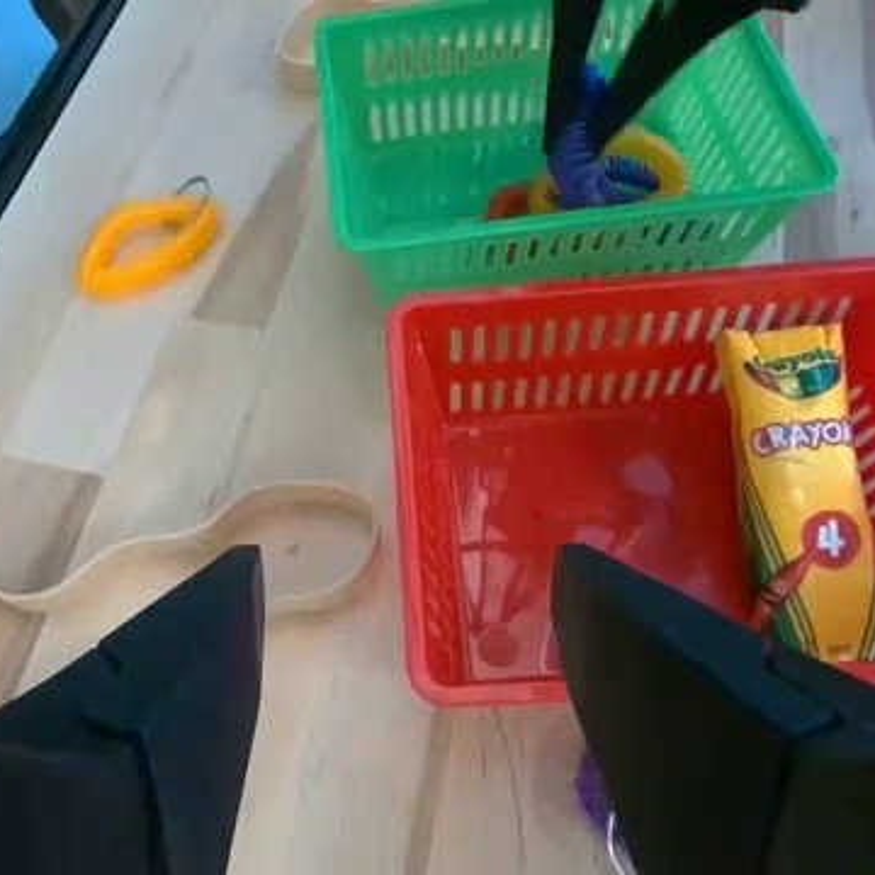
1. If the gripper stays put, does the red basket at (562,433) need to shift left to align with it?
yes
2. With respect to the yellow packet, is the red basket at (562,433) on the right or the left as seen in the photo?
left
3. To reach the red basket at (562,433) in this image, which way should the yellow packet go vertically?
up
